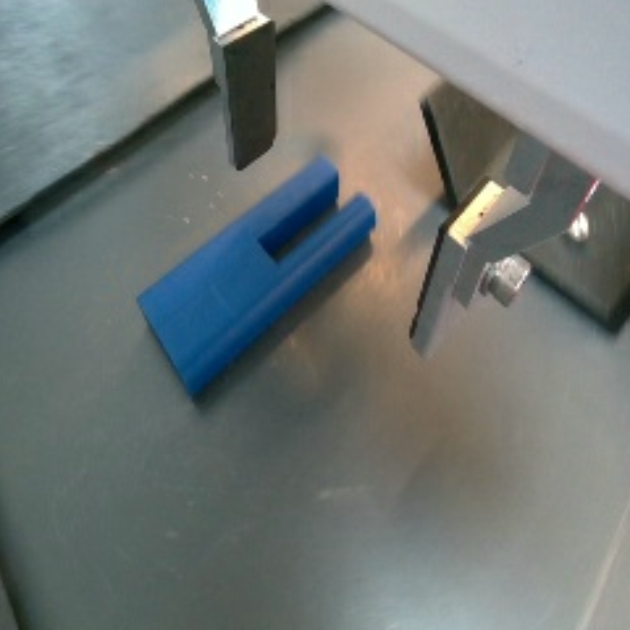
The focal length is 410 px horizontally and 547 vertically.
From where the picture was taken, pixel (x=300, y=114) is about 24.0 centimeters away.
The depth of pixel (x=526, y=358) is 16.7 centimeters.
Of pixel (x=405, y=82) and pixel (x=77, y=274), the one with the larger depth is pixel (x=405, y=82).
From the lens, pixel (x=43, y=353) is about 16.6 centimeters away.
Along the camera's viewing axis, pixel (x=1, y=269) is 18.6 centimeters out.
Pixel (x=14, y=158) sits 19.1 centimeters from the camera.
